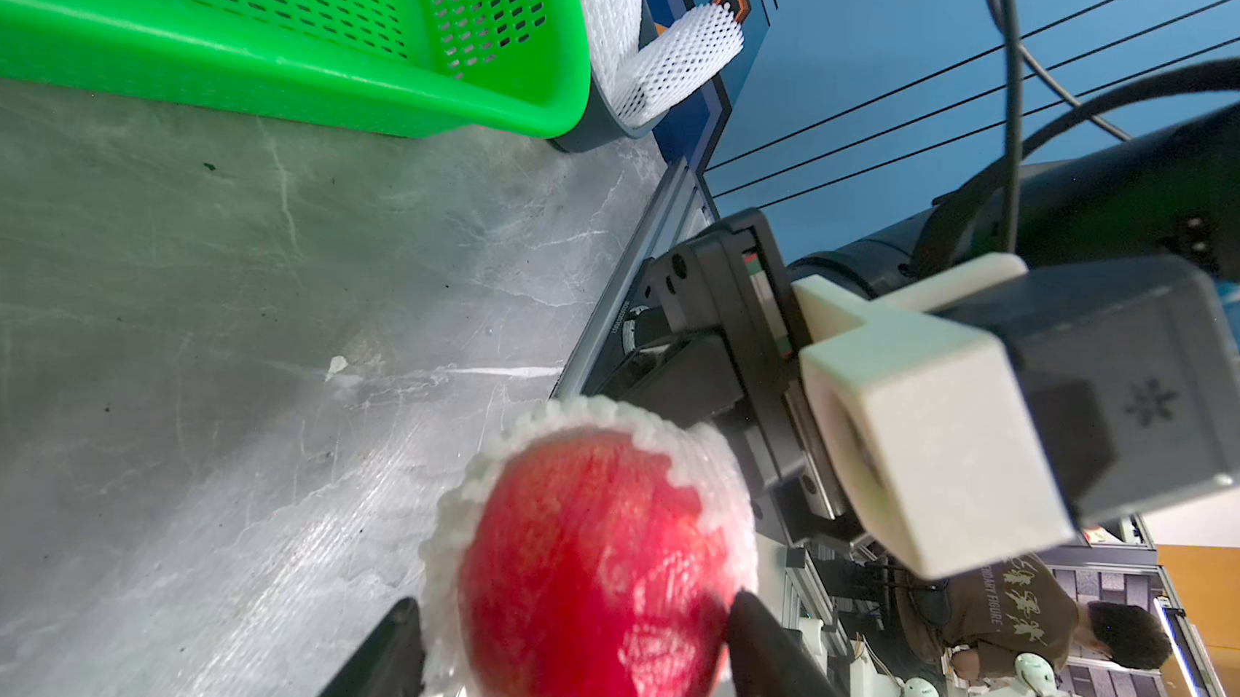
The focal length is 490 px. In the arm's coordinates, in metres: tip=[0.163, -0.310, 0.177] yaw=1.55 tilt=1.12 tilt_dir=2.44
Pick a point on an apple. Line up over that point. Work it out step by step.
Apple: at (591, 597)
Spot straight below the gripper: (578, 620)
Error right in the image: about -0.004 m
Error up in the image: about 0.005 m
Image right, in the arm's axes = (cos(yaw), sin(yaw)) = (cos(1.55), sin(1.55)) = (0.021, 1.000)
Image up, in the arm's axes = (-sin(yaw), cos(yaw)) = (-1.000, 0.021)
Move = error right * image right + error up * image up = -0.004 * (0.021, 1.000) + 0.005 * (-1.000, 0.021) = (-0.005, -0.004) m
New position = tip + move = (0.163, -0.310) + (-0.005, -0.004) = (0.158, -0.314) m
Distance to move = sqrt((-0.005)^2 + (-0.004)^2) = 0.006 m
Already lined up (within 0.02 m)? 0.006 < 0.02, so yes
